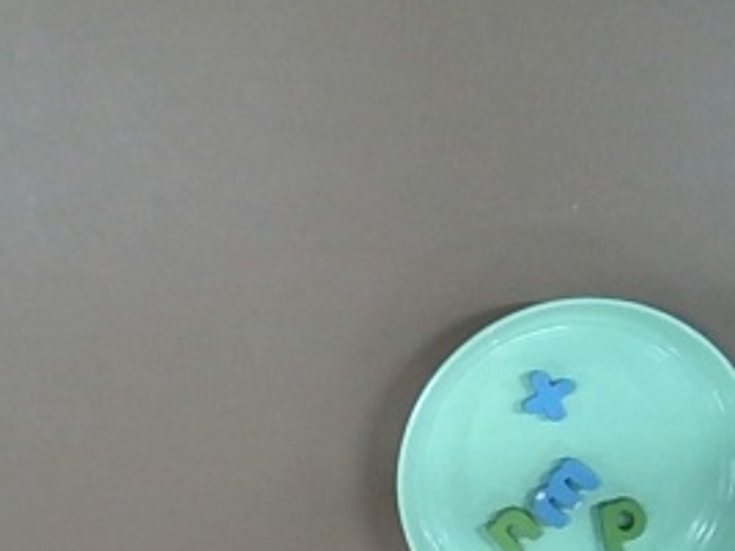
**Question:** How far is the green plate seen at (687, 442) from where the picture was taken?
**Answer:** 60.6 centimetres

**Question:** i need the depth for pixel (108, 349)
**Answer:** 59.1 centimetres

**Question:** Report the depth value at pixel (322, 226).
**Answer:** 59.5 centimetres

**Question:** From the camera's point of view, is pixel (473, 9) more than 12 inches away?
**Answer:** yep

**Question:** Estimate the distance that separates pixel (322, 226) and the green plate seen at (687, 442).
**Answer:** 23.7 centimetres

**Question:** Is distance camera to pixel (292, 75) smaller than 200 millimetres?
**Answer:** nope

